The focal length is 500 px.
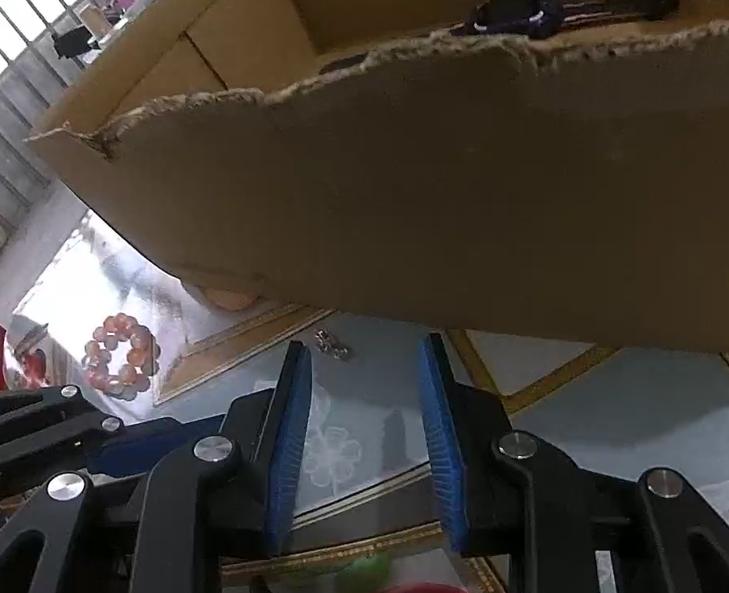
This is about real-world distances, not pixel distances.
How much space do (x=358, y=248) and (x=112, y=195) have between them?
0.112 meters

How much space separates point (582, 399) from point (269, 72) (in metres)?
0.274

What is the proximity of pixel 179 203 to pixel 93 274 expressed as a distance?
0.205 meters

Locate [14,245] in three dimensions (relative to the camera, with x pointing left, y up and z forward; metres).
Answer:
(1.672, 0.190, 1.930)

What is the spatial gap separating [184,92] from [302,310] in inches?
5.74

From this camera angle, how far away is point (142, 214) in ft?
0.610

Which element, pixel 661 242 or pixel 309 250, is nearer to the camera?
pixel 661 242

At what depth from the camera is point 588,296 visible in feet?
0.398

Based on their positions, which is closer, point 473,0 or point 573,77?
point 573,77

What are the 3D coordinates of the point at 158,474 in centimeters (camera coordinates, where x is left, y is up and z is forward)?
(3.4, -3.1, 7.5)

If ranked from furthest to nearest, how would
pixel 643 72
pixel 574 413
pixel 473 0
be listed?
pixel 473 0, pixel 574 413, pixel 643 72

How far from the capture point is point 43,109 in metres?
2.020

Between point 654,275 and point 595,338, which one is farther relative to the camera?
point 595,338

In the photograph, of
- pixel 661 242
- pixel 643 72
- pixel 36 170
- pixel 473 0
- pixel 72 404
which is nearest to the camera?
pixel 643 72

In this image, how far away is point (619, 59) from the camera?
5.9 cm

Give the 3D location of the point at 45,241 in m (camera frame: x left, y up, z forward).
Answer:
(1.325, 0.190, 1.744)

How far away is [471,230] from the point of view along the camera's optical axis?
11.4 cm

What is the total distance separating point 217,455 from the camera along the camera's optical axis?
0.080 metres

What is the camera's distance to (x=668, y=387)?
0.128 metres

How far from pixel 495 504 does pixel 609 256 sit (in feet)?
0.203

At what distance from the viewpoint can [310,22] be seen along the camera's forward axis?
1.055 feet

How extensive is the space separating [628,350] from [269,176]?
0.119 metres

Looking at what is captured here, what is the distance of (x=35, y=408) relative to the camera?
15.8 centimetres
